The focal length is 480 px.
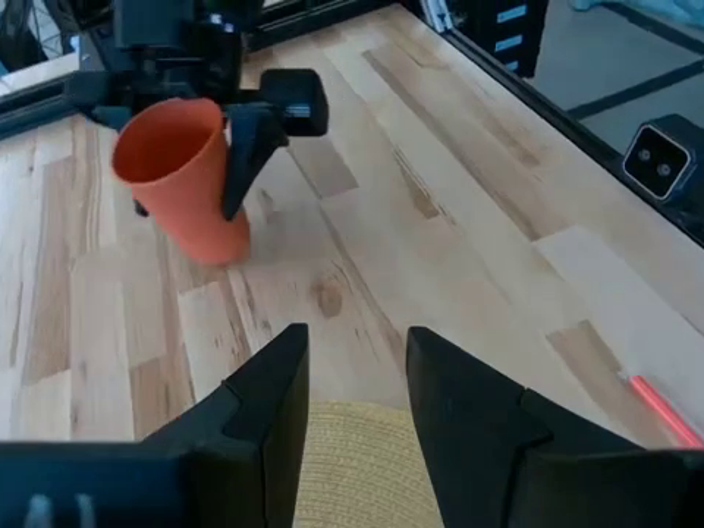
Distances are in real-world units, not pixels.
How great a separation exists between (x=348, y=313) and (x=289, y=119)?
144 millimetres

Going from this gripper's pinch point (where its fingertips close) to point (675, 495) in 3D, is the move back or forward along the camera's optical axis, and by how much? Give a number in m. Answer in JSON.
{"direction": "back", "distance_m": 0.070}

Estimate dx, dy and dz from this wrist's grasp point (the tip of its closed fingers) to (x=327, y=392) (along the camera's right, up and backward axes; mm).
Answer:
(-20, -64, -203)

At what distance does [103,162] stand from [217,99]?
0.255 meters

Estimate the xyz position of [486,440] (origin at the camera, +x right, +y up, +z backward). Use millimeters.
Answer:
(19, -25, -69)

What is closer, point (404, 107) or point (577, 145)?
point (577, 145)

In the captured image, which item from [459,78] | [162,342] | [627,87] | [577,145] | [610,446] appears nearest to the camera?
[610,446]

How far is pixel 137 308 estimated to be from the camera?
375 millimetres

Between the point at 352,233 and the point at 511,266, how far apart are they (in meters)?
0.127

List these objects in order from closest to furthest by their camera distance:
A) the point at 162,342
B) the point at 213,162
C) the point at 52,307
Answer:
the point at 213,162 < the point at 162,342 < the point at 52,307

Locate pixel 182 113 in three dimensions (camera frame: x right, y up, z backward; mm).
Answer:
(-121, 107, -331)

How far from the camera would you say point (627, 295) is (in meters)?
0.335

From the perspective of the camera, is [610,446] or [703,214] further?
[703,214]

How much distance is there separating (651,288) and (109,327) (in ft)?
1.317

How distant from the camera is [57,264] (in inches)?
16.47

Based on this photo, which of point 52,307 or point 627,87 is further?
point 627,87

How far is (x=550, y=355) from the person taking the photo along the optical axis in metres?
0.313

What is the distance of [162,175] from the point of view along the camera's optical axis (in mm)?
344

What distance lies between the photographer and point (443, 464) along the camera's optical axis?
0.085 metres

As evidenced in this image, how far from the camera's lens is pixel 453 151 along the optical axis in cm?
45.2

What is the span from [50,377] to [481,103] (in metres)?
0.462

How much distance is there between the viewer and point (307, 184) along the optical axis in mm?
446

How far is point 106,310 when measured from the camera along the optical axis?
377 millimetres

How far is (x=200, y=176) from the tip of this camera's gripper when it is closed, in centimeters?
22.6

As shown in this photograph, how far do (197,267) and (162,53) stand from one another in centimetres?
16.7

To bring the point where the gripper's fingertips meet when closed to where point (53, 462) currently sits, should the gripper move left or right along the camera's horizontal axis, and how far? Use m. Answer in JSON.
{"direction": "left", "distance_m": 0.025}

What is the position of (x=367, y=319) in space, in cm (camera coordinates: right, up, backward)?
(1.0, -4.0, -34.5)
